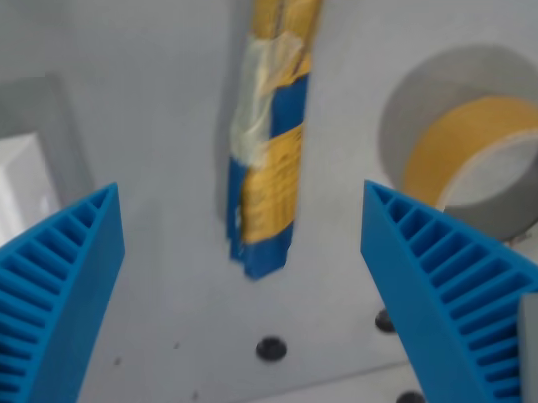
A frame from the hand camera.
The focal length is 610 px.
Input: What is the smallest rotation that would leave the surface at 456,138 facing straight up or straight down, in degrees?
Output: 88°.
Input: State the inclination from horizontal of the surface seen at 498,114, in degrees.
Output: 87°.
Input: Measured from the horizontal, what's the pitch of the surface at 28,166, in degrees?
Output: 88°.
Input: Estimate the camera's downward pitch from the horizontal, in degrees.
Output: 67°.
